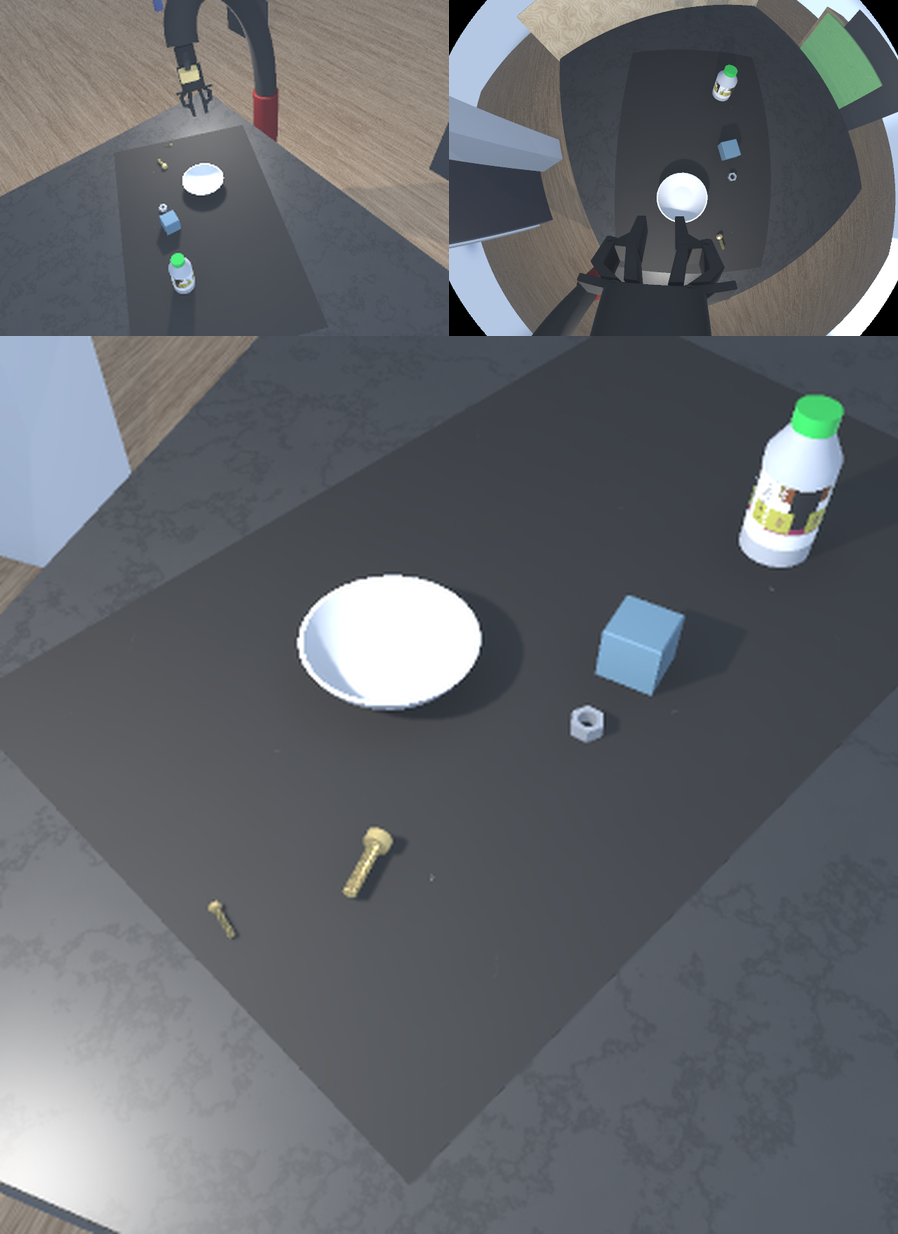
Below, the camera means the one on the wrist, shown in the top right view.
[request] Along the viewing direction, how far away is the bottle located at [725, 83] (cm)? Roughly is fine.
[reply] about 32 cm
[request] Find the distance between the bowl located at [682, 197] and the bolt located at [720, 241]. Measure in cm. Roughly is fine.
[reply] about 15 cm
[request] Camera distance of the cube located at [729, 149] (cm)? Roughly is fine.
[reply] about 34 cm
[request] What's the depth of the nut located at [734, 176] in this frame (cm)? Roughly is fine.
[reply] about 37 cm
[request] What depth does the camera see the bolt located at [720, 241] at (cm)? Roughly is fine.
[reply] about 35 cm
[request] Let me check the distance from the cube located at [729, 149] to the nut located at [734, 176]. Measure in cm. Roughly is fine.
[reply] about 7 cm
